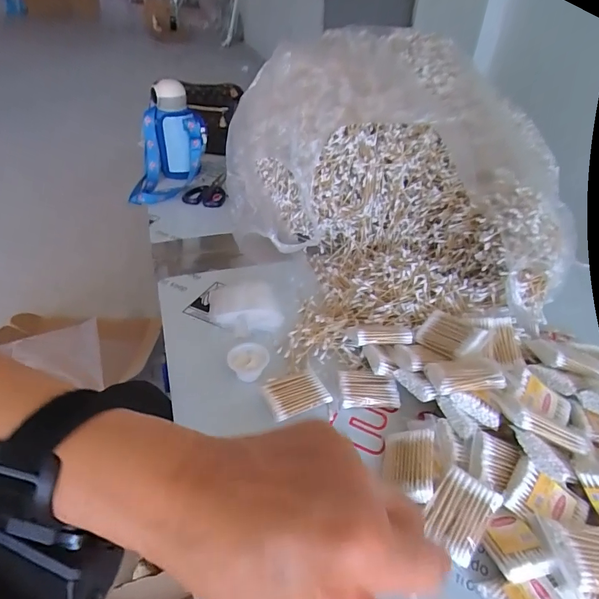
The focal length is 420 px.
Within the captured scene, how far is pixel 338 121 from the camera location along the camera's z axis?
706mm

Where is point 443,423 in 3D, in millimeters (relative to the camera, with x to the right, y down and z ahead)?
(164, 140, 477)

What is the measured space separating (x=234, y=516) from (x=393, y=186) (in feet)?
2.162

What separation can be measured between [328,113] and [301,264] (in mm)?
259

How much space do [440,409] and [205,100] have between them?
932mm

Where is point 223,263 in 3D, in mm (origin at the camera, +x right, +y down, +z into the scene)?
(-137, -66, 755)

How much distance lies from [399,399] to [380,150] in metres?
0.427

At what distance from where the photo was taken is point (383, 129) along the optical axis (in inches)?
27.81

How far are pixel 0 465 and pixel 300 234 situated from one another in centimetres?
64.6

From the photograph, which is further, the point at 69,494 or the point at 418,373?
the point at 418,373

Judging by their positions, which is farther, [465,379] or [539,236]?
[539,236]

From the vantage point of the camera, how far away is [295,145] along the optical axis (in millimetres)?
674

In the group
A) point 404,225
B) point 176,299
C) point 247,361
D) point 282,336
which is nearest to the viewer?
point 247,361

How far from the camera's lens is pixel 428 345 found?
0.547 m

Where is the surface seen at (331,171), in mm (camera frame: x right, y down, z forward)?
(56, -223, 725)

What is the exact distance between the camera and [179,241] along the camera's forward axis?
0.818 meters

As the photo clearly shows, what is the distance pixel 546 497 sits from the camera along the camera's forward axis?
16.05 inches

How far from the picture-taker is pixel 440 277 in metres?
0.633

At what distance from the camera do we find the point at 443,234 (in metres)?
0.716

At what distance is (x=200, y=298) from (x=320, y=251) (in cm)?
24.1

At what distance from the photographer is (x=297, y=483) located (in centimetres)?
16.7

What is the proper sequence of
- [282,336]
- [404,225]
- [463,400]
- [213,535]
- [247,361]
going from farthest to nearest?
[404,225] > [282,336] > [247,361] > [463,400] > [213,535]

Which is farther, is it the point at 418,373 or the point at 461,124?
the point at 461,124
